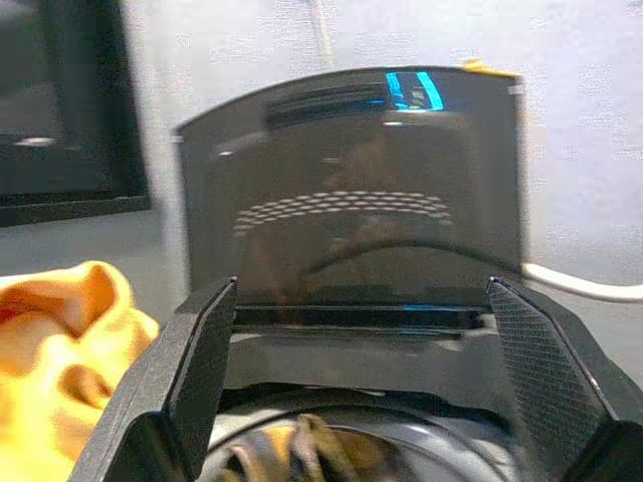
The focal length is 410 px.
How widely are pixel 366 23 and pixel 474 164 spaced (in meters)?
0.308

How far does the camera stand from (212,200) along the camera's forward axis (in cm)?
53.3

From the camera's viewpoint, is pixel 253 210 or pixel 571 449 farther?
pixel 253 210

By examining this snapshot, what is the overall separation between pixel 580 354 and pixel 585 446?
15 mm

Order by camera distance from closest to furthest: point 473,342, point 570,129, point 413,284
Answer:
point 473,342 → point 413,284 → point 570,129

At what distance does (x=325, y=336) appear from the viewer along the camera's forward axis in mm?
487

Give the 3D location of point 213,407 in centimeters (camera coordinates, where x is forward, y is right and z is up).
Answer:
(8.8, -2.4, -3.8)

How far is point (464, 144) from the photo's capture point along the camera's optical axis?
0.429 meters

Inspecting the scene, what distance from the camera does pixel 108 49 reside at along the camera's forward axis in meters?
0.661

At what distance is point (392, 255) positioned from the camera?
48.3cm

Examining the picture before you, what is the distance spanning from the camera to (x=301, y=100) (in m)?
0.484

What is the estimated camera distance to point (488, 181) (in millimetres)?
427

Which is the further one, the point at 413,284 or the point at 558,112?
the point at 558,112

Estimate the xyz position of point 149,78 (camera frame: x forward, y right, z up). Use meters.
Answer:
(0.683, -0.300, 0.264)

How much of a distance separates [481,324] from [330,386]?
0.195 meters

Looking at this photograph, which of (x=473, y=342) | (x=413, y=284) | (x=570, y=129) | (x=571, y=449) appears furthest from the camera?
(x=570, y=129)

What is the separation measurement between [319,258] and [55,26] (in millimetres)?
526

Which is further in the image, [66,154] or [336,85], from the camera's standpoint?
[66,154]

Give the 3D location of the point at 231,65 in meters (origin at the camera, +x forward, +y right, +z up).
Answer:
(0.654, -0.152, 0.273)

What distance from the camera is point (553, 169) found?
1.827ft

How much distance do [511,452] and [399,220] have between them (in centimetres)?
27.3

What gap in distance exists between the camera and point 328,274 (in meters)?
0.514

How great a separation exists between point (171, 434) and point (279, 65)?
64.5 centimetres
